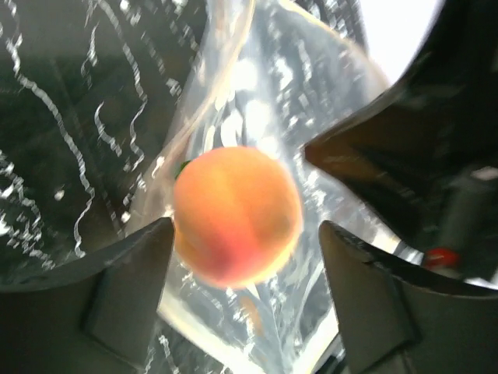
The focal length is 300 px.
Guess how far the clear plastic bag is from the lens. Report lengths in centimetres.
35.7 centimeters
